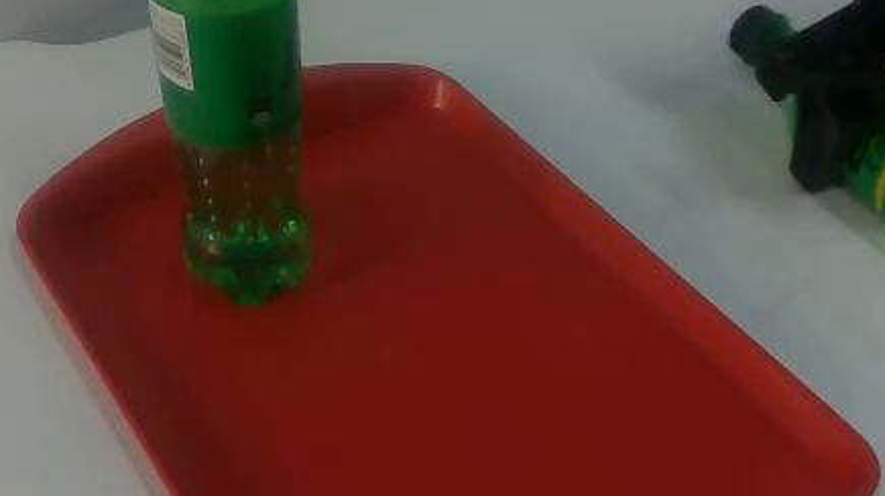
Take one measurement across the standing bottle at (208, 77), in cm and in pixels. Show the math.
True size ≈ 5.8 cm
Endpoints: (159, 84), (300, 66)
Size in the image = √((300 − 159)² + (84 − 66)²) = 142 px
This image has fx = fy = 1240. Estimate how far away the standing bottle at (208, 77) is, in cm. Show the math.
Distance = focal length × true size ÷ size in the image = 1240 × 5.8 ÷ 142 = 50.6 cm
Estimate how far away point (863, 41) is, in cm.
62.6
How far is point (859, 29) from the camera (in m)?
0.628
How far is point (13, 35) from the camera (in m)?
0.757
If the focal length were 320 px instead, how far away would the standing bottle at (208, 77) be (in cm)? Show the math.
Distance = focal length × true size ÷ size in the image = 320 × 5.8 ÷ 142 = 13.1 cm
